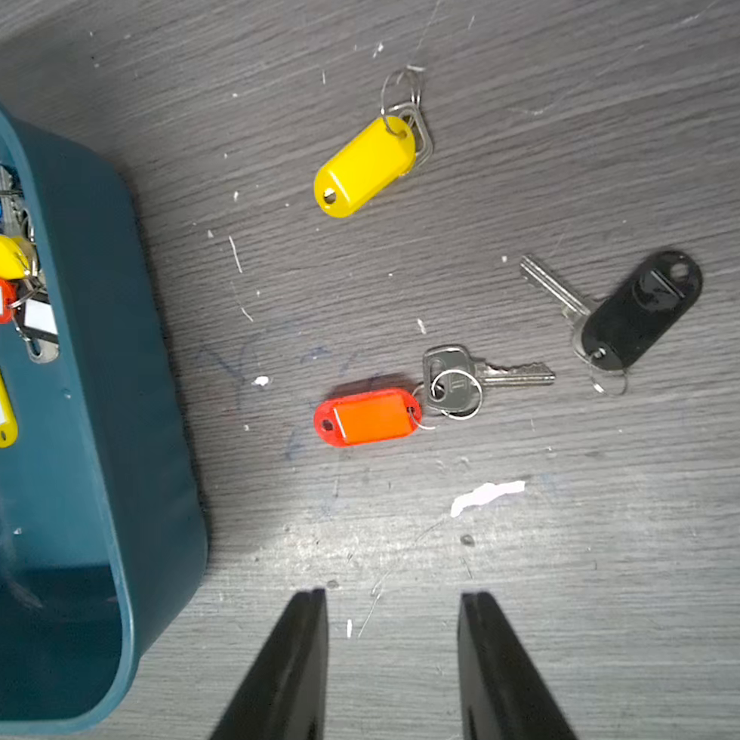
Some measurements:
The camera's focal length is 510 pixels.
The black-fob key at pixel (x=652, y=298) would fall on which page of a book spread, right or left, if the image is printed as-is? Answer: Right
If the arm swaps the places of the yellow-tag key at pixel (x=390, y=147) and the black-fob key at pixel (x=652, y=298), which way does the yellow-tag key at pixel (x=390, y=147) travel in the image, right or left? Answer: Right
